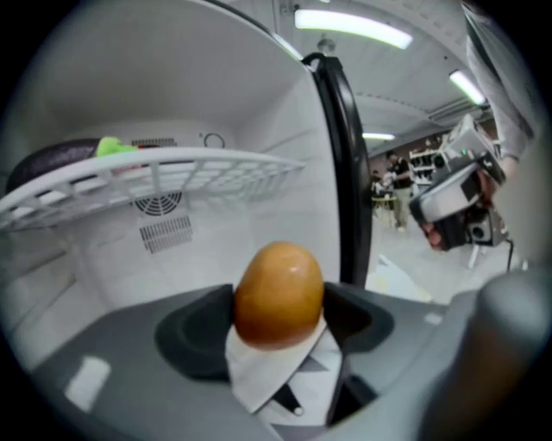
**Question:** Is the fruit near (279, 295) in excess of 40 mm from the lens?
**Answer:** Yes.

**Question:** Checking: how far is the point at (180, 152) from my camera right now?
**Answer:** The image puts the point at (180, 152) at a depth of 66 mm.

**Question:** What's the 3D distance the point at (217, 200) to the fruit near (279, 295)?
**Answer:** The straight-line distance between the point at (217, 200) and the fruit near (279, 295) is 237 mm.

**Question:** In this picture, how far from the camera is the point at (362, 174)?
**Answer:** The point at (362, 174) sits 155 mm from the camera.

